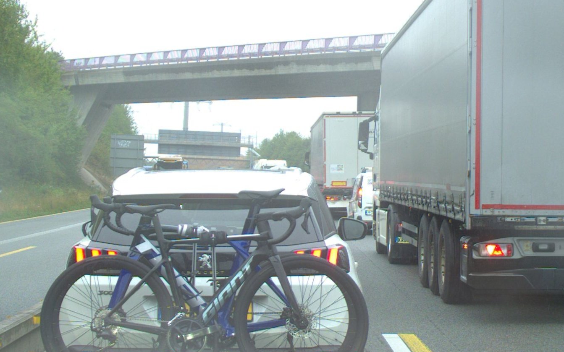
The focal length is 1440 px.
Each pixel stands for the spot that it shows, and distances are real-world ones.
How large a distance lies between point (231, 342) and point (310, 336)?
1.31 feet

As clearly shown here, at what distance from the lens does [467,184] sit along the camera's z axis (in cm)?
1475

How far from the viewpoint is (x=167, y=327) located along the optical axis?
302 inches

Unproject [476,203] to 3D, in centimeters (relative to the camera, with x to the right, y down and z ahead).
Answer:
(204, 29, 1507)

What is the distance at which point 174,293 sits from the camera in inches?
302

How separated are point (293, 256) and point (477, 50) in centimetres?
786

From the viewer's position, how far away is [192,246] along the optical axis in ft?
23.9

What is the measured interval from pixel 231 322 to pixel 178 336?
29cm

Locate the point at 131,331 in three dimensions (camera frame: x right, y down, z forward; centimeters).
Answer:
(-76, 78, 723)

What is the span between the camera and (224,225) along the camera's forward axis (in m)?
7.29

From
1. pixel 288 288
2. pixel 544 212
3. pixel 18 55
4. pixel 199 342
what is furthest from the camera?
pixel 18 55

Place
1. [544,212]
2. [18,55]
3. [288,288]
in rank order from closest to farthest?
1. [288,288]
2. [544,212]
3. [18,55]

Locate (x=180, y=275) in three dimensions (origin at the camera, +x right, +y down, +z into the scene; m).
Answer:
(-0.51, 0.50, 7.26)

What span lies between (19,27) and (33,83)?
3423 mm

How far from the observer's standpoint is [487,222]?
48.1 ft

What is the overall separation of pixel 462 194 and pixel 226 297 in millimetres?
9695

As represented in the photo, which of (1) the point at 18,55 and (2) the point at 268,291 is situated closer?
(2) the point at 268,291

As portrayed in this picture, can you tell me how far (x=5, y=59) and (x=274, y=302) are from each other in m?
68.6

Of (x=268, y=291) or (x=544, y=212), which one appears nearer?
(x=268, y=291)

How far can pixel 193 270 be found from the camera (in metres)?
7.28

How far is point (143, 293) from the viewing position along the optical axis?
7.75 m

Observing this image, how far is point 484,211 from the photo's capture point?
47.0 ft

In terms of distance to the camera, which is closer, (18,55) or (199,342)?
(199,342)
